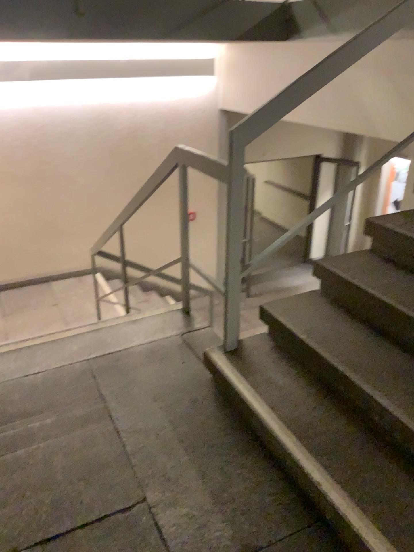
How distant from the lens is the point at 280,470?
5.37 feet

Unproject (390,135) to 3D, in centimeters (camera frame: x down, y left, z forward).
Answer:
(-124, -170, 427)

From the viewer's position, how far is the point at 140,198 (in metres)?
2.78

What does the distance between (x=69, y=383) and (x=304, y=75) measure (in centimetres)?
161

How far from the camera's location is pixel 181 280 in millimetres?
2393

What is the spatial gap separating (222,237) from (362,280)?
0.61 m

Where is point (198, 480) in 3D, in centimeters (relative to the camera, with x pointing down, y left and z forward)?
(73, 3, 160)

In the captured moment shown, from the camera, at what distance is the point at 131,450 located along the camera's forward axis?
1733mm

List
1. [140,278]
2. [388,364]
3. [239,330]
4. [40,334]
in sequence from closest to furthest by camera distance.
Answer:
[388,364] < [239,330] < [40,334] < [140,278]

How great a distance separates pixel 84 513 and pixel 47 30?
3.81m

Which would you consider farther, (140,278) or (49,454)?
(140,278)

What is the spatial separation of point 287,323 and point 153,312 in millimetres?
999

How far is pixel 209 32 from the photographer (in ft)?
13.7

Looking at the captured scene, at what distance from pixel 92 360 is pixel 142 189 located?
1024 mm

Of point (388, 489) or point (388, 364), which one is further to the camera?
point (388, 364)

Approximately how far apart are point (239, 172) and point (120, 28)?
2910mm

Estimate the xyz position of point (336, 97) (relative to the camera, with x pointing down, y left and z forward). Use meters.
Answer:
(-1.72, -1.30, 4.59)

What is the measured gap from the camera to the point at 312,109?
15.7 feet

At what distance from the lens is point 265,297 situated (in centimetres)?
217

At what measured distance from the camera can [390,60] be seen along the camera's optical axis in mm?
4105

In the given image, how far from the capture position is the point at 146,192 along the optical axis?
8.70ft

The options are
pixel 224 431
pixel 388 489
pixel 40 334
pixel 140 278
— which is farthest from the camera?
pixel 140 278

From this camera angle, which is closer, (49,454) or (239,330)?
(49,454)
